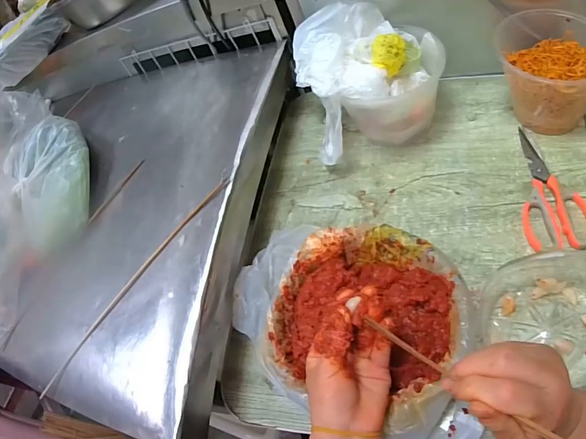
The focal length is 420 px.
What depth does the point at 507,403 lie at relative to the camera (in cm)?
20.5

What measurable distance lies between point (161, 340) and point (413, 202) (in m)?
0.356

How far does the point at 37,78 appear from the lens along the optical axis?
0.901 metres

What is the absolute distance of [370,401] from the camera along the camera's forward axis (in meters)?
0.336

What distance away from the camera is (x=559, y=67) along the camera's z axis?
0.437 meters

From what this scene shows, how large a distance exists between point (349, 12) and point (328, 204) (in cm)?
27.0

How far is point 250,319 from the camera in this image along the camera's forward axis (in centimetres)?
48.1

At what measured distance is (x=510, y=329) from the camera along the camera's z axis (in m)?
0.400

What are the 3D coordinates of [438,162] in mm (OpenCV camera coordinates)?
(200, -78, 547)

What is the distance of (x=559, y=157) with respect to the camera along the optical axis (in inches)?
18.78

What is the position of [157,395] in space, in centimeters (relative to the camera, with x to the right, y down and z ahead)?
(-14.9, 18.3, 39.6)

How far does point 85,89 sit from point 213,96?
1.429 feet

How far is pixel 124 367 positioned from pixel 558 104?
608mm

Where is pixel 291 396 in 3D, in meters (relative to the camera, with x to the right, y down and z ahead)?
(-0.008, 0.180, 0.401)

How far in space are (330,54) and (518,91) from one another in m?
0.255

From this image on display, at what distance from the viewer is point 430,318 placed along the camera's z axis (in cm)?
40.8

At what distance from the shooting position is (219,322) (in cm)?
48.3
